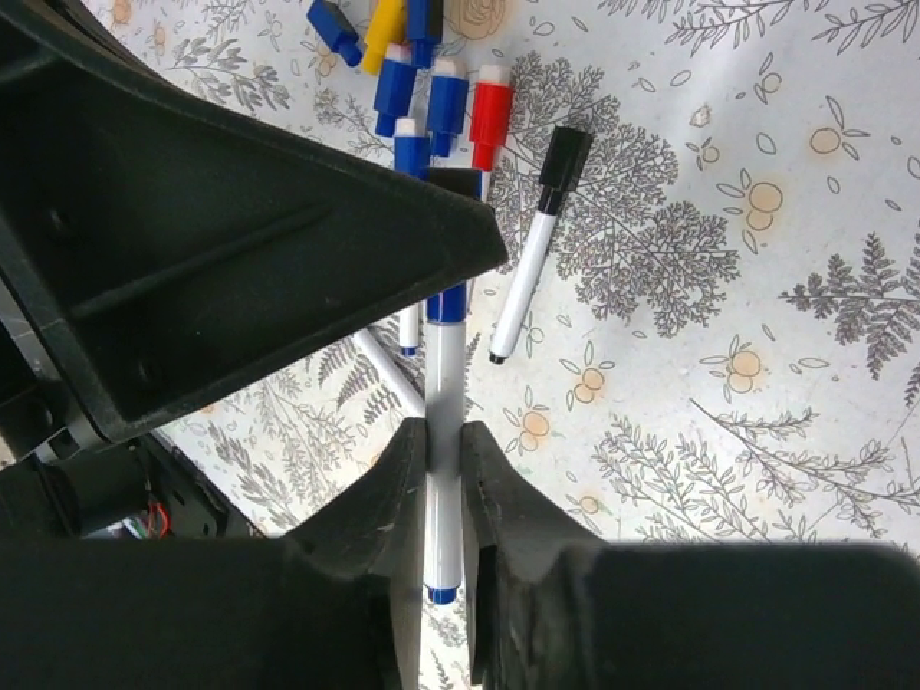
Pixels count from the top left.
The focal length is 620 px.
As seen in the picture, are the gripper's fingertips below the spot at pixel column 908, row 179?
Yes.
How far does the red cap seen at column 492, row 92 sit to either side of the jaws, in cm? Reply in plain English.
The TCP must translate sideways to align with the red cap seen at column 492, row 92, by 1.8cm to the right.
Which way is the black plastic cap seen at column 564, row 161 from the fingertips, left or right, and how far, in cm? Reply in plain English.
The side-to-side move that centers the gripper on the black plastic cap seen at column 564, row 161 is 4.5cm to the right.
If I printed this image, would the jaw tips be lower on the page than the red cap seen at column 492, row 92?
Yes.
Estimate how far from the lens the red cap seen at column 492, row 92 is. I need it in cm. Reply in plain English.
Measured from the camera, the red cap seen at column 492, row 92 is 25.2cm away.
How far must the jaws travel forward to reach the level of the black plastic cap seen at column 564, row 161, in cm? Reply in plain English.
Along where the gripper points, the separation between its tips and the black plastic cap seen at column 564, row 161 is 13.2cm.
